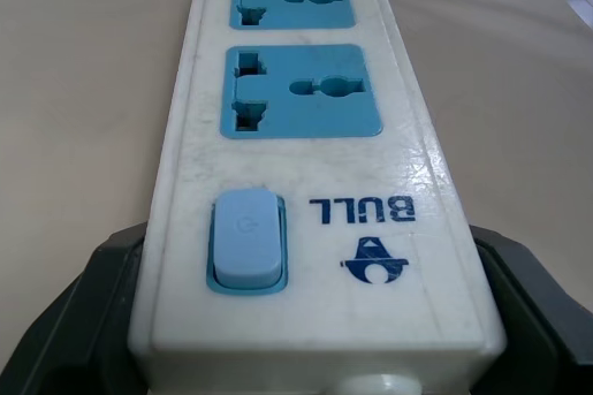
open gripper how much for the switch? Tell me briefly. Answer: A gripper closing on the switch needs an opening of about 0.010 m.
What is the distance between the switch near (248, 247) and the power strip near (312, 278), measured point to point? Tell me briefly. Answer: The straight-line distance between the switch near (248, 247) and the power strip near (312, 278) is 0.011 m.
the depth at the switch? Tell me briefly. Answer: In camera coordinates, the switch has a depth of 0.069 m.
